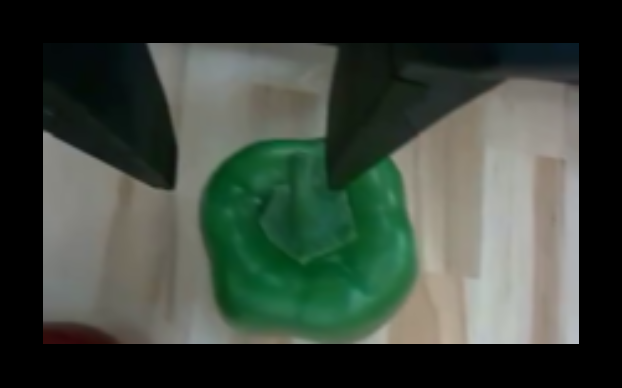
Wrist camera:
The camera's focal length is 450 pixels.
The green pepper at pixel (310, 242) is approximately 63 mm in width.
